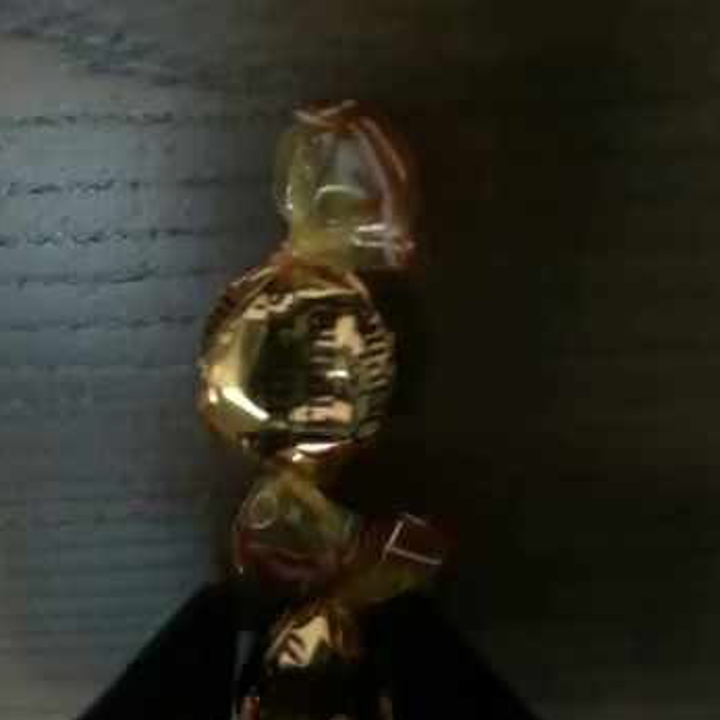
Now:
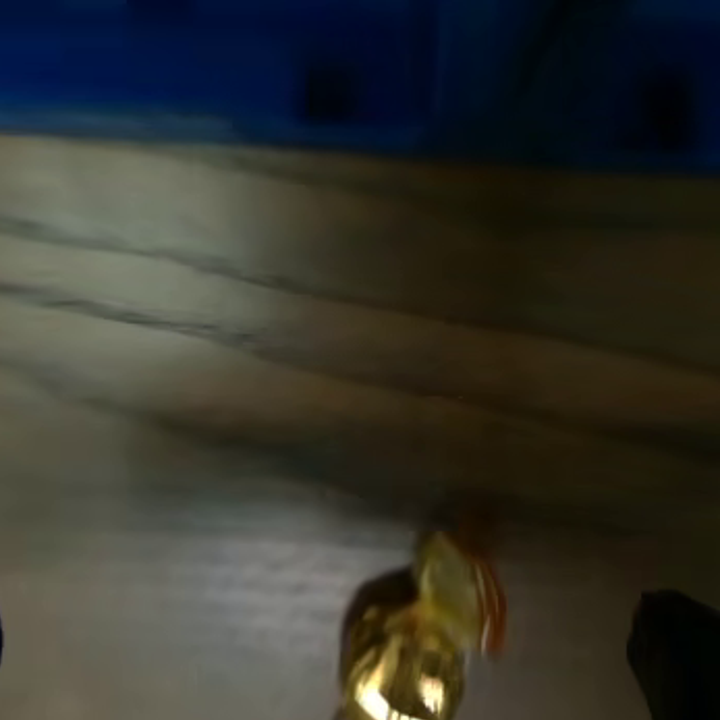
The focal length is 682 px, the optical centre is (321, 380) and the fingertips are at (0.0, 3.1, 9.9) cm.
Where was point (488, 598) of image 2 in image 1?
[386, 171]
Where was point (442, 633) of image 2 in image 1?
[328, 270]
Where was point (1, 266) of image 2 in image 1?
out of view
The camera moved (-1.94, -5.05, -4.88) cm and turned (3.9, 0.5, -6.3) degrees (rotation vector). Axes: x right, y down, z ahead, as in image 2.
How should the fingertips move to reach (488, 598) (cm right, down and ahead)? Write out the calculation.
Same point in image 1: (386, 171)
Lens distortion: small
Without the rotation = (386, 171) rotated by (-3.9, -0.5, 6.3) degrees = (398, 229)
Shift in y = 229 - 598 = -369 px
Pixels from centre = 229 - 380 = -151 px
Depth = (focal length * move down - pixels from centre * move ahead) / shift = (682 * (-5.05) - (-151) * (-4.88)) / (-369) = (-3444.1 - 736.88) / (-369) = -4180.98 / (-369) = 11.3 cm
Right of the camera = (x - centre x) * depth / focal length = (488 - 321) * 11.3 / 682 = 2.8 cm
Down from the camera = (y - centre y) * depth / focal length = (598 - 380) * 11.3 / 682 = 3.6 cm
Offset = (right, down, depth) - fingertips = (2.8, 3.6, 11.3) - (0.0, 3.1, 9.9) = (2.8, 0.5, 1.4) cm
Between the fingers? maybe
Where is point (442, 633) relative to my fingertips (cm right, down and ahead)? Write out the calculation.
Same point in image 1: (328, 270)
Lens distortion: small
Without the rotation = (328, 270) rotated by (-3.9, -0.5, 6.3) degrees = (331, 318)
Shift in y = 318 - 633 = -315 px
Pixels from centre = 318 - 380 = -62 px
Depth = (focal length * move down - pixels from centre * move ahead) / shift = (682 * (-5.05) - (-62) * (-4.88)) / (-315) = (-3444.1 - 302.56) / (-315) = -3746.66 / (-315) = 11.9 cm
Right of the camera = (x - centre x) * depth / focal length = (442 - 321) * 11.9 / 682 = 2.1 cm
Down from the camera = (y - centre y) * depth / focal length = (633 - 380) * 11.9 / 682 = 4.4 cm
Offset = (right, down, depth) - fingertips = (2.1, 4.4, 11.9) - (0.0, 3.1, 9.9) = (2.1, 1.3, 2.0) cm
Between the fingers? no
